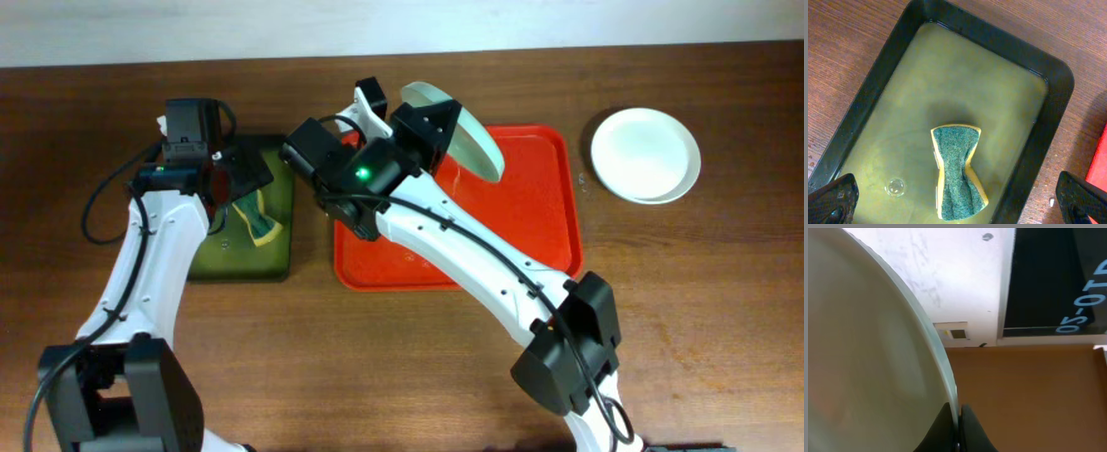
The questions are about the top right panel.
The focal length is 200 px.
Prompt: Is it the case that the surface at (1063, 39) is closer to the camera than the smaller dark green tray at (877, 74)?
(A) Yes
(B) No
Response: B

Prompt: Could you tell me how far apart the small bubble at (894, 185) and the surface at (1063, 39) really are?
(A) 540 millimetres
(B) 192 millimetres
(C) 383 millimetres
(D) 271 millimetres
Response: D

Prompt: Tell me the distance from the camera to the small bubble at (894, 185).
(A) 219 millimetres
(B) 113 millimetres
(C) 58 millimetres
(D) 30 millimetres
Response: A

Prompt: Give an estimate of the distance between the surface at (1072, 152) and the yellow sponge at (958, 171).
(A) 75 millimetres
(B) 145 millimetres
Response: B

